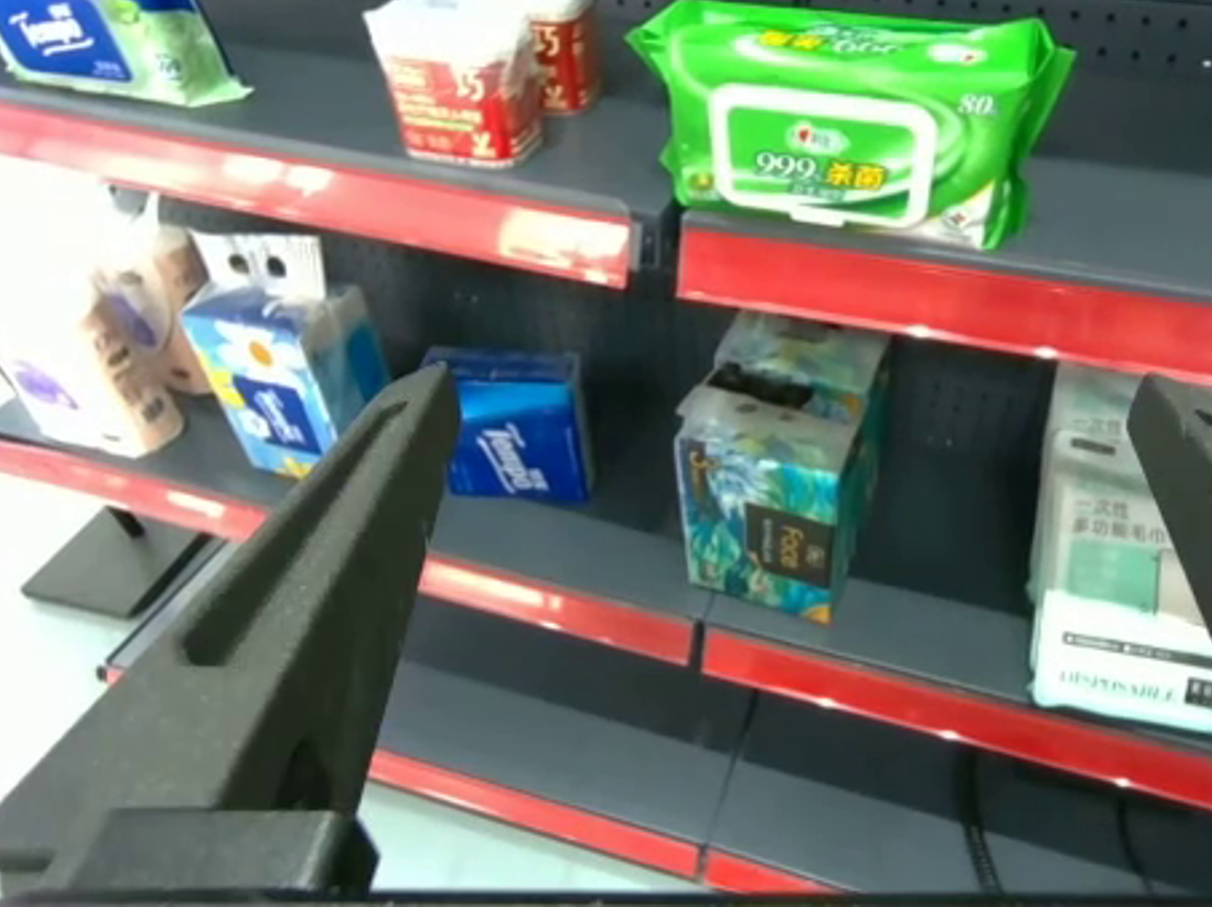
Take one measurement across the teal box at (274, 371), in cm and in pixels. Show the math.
Physical size ≈ 14.8 cm
Endpoints: (219, 399), (370, 324)
Size in the image = √((370 − 219)² + (399 − 324)²) = 169 px
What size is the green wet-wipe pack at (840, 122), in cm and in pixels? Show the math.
Physical size ≈ 18.2 cm
Endpoints: (673, 112), (1039, 135)
Size in the image = √((1039 − 673)² + (135 − 112)²) = 367 px
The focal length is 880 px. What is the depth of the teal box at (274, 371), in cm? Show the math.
Distance = focal length × physical size / size in the image = 880 × 14.8 / 169 = 77.1 cm
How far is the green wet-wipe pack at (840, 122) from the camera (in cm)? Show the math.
Distance = focal length × physical size / size in the image = 880 × 18.2 / 367 = 43.6 cm
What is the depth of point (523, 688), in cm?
106.1
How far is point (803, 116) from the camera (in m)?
0.428
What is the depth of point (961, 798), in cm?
98.6
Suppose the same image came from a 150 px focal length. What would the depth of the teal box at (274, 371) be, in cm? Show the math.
Distance = focal length × physical size / size in the image = 150 × 14.8 / 169 = 13.1 cm
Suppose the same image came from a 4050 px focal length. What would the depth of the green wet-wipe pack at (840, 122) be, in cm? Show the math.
Distance = focal length × physical size / size in the image = 4050 × 18.2 / 367 = 200.8 cm
